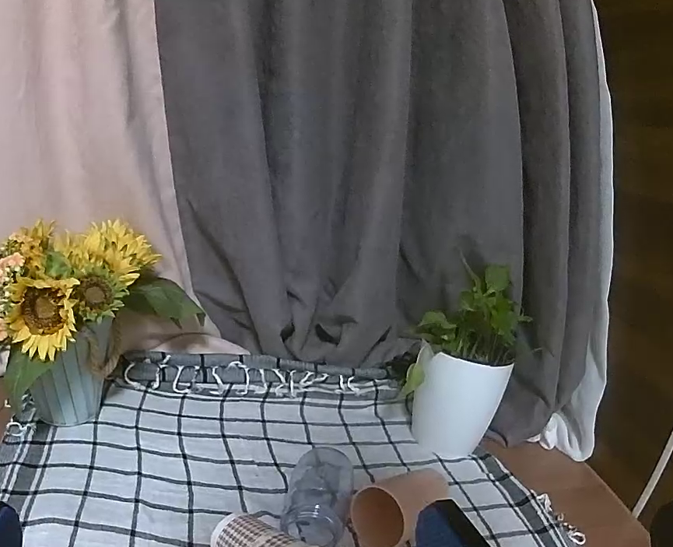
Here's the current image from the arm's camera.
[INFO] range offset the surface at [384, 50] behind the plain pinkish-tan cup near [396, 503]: 19.6 cm.
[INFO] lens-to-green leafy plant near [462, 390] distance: 62.4 cm.
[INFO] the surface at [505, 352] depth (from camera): 65.8 cm.
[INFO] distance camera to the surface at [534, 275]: 70.8 cm.
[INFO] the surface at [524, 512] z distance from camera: 54.6 cm.
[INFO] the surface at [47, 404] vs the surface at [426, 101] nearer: The surface at [47, 404].
